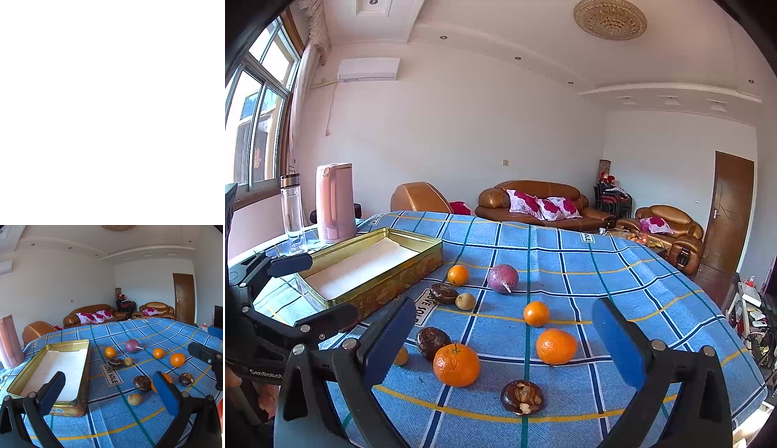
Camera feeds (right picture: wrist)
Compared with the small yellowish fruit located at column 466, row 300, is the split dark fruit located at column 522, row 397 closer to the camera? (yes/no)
Yes
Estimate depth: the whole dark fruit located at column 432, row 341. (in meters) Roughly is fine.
0.20 m
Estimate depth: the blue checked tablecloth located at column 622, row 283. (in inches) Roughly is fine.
14 in
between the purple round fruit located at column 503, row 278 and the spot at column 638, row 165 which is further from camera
The spot at column 638, row 165
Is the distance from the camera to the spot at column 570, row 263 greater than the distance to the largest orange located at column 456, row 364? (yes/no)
Yes
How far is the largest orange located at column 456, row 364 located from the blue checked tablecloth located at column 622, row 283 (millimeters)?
345 mm
